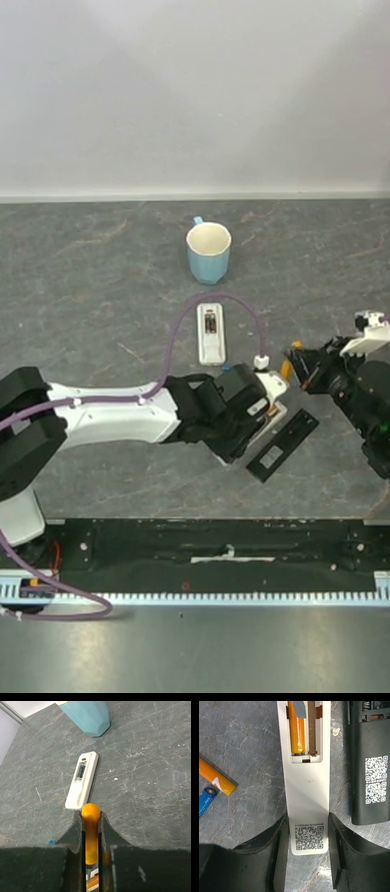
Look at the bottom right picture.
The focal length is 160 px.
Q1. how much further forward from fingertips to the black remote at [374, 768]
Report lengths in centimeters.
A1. 1.8 centimeters

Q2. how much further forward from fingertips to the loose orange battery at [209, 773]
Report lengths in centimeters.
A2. 1.3 centimeters

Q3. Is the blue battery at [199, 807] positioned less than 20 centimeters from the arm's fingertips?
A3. Yes

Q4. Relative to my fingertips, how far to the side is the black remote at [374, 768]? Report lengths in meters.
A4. Right by 0.054 meters

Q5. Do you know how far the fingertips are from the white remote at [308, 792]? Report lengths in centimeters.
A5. 3.4 centimeters

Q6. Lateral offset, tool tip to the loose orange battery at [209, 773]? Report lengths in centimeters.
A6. Left by 7.9 centimeters

